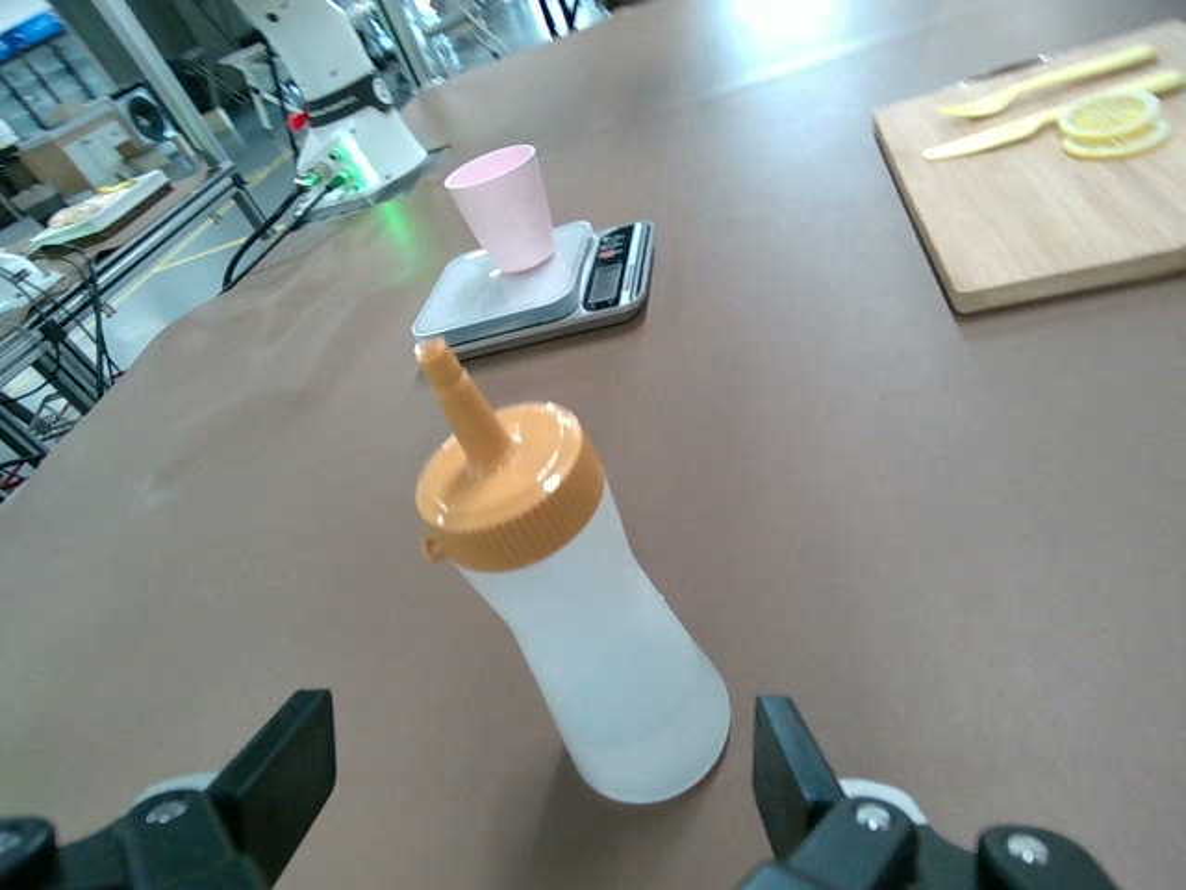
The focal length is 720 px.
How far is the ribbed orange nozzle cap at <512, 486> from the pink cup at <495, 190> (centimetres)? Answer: 41.2
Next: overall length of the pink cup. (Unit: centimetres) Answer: 10.0
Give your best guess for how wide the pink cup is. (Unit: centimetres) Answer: 6.5
